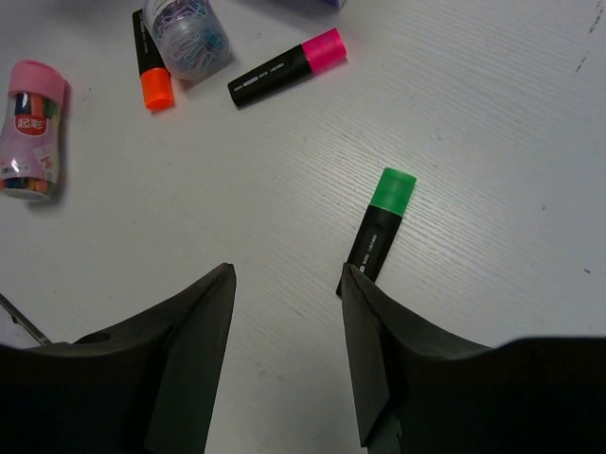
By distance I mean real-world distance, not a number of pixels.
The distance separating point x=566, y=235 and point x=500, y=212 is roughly 47mm.
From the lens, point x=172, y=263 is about 323mm away.
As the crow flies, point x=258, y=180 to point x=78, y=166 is 187mm.
